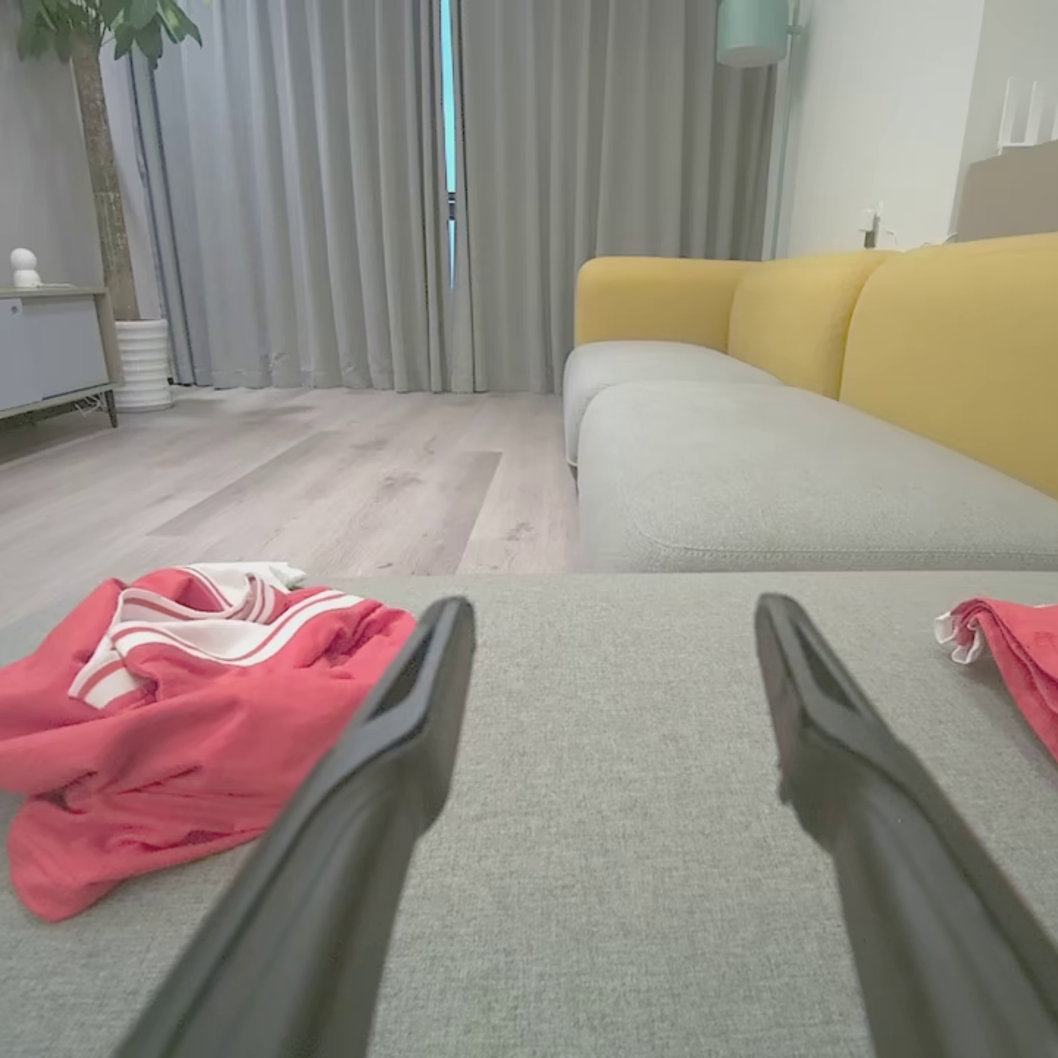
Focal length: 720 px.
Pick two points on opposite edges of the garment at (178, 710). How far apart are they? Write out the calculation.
Actual span ≈ 17.2 cm
Edges: (19, 809), (360, 598)
Span in the image = sqrt((360 - 19)^2 + (809 - 598)^2) = 401 px
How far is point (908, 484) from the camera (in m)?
0.826
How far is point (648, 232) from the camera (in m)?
3.506
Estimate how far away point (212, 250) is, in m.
3.401
